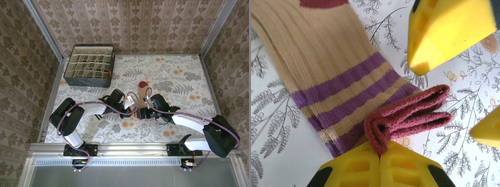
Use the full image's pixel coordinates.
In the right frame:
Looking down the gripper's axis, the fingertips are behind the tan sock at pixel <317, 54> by 0.05 meters.
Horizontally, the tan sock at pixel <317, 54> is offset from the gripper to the left.
